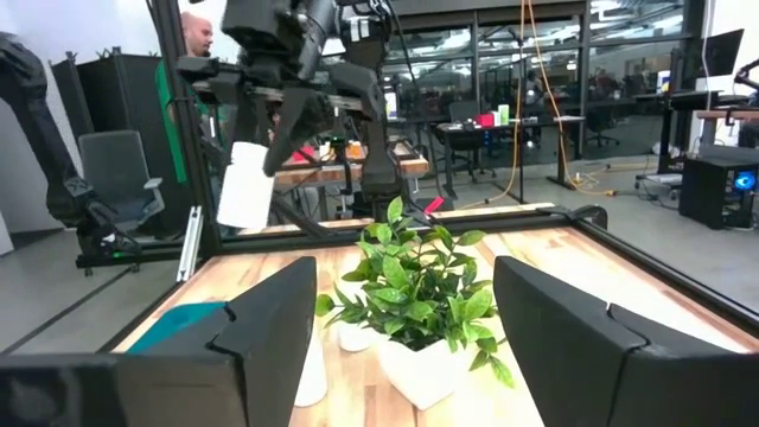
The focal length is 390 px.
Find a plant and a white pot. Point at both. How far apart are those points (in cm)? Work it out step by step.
Plant: pixel (425, 307), depth ≈ 29.7 cm
White pot: pixel (425, 373), depth ≈ 31.7 cm
Difference across the image ≈ 5.9 cm
Depth difference = 31.7 − 29.7 = 2.0 cm
Distance = √(difference across the image² + depth difference²) = √(5.9² + 2.0²) = 6.2 cm
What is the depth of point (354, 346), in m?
0.438
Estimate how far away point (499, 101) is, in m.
4.124
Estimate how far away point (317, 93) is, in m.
0.334
